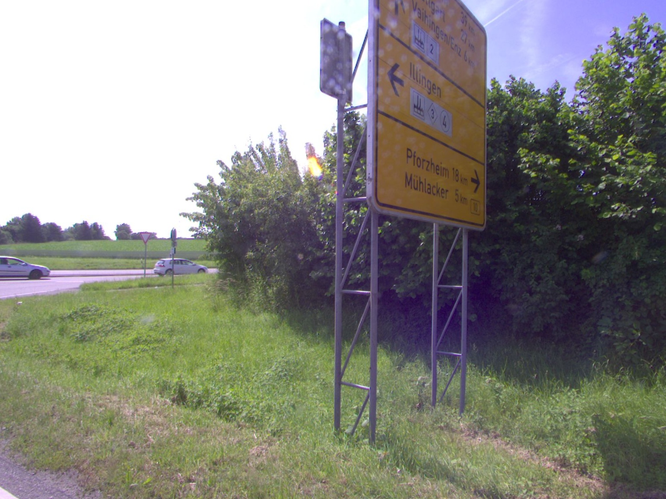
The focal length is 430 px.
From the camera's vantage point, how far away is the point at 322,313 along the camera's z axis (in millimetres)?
10317

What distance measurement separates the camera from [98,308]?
1194cm

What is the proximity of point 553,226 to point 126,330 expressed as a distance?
8948 mm

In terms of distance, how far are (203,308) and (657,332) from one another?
11226 millimetres

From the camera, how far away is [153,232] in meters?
27.0

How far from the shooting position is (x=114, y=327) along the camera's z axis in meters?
10.3

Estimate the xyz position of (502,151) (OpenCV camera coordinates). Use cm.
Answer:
(299, -165, 740)

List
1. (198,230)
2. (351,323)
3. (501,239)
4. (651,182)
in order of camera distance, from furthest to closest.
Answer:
(198,230) > (351,323) > (501,239) > (651,182)

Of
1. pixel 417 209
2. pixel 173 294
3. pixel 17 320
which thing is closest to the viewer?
pixel 417 209

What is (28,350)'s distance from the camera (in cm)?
807

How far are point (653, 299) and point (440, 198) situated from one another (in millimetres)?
3888

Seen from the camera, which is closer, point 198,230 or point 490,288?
point 490,288

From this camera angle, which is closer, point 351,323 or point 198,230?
point 351,323

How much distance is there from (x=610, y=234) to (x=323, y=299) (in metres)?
6.67

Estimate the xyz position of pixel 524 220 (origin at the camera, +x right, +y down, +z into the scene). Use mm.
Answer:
(3474, -514, 7580)

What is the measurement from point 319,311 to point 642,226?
22.8ft

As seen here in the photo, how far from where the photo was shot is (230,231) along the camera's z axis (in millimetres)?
15027

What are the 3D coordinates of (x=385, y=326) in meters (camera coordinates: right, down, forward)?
(1.06, 1.50, 8.60)

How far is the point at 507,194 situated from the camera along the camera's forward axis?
25.4 ft

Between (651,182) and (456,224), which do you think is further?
(651,182)

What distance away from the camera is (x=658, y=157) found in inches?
248

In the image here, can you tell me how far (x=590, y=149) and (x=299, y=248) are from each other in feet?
24.3

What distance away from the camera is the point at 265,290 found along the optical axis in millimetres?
12102
